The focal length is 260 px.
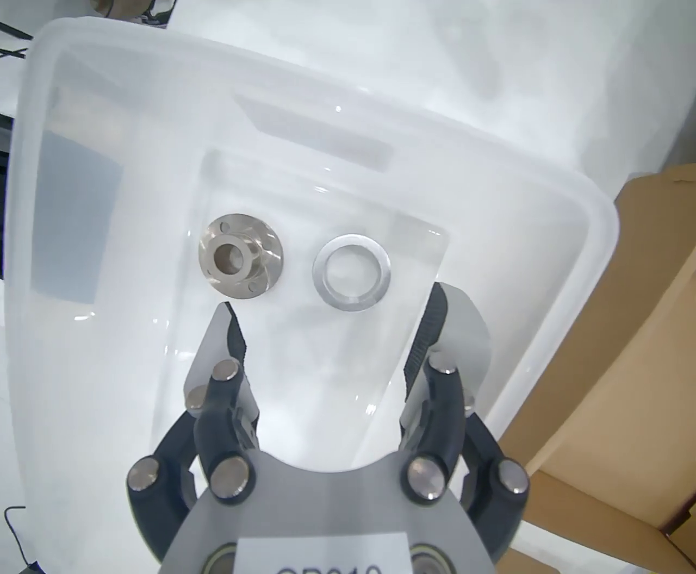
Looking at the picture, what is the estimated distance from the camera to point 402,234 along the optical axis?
17.1 centimetres

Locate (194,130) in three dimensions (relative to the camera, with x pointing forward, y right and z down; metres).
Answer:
(0.163, -0.098, -0.103)

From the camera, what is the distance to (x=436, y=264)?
6.86 inches

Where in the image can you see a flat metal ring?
[350, 272]

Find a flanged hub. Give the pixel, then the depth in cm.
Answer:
(239,264), 16.9 cm

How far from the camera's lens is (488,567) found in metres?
0.044

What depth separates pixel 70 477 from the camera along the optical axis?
0.776 feet

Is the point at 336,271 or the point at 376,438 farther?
the point at 376,438

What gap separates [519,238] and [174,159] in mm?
237

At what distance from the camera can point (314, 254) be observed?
0.588ft

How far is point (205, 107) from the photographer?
16.0cm

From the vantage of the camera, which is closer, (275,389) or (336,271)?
(336,271)

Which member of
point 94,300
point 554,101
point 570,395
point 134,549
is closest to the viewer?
point 570,395

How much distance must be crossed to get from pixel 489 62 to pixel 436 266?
130 millimetres

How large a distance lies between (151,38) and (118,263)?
157mm

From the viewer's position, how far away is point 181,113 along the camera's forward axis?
16.1 cm

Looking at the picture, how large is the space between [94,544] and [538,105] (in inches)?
23.00

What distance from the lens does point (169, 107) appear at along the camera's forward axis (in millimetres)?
161

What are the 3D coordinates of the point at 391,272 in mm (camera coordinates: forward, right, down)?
(177, 33, -9)
